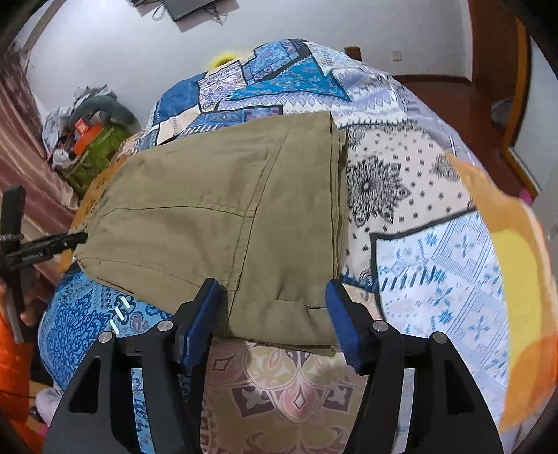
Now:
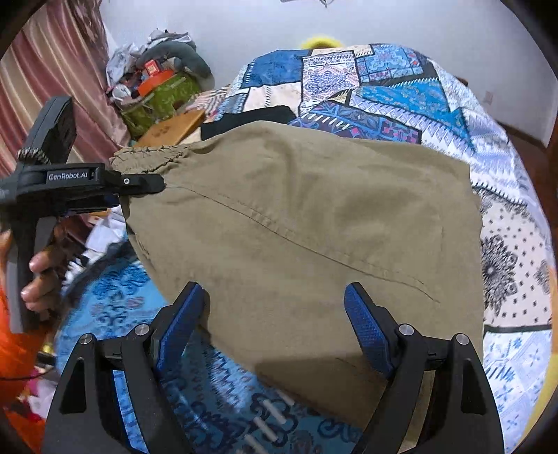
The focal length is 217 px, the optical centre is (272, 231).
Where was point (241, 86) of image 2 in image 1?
[153, 124]
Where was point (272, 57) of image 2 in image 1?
[174, 90]
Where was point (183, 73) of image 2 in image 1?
[111, 124]
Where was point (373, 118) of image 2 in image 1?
[236, 113]
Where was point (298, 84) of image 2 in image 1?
[197, 106]
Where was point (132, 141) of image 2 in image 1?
[80, 201]
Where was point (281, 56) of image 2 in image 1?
[181, 86]
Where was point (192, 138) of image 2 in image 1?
hidden
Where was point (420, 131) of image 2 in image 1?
[281, 105]
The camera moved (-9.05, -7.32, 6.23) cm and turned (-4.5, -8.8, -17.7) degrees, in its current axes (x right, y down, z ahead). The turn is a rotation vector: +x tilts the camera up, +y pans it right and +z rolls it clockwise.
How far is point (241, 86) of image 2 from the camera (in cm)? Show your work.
Match in image 1: (153, 124)
Lens distortion: too large to triangulate
Depth by eye: about 58.1 cm
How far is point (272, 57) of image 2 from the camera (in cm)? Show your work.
Match in image 1: (174, 90)
Lens distortion: too large to triangulate
Depth by eye: about 56.9 cm
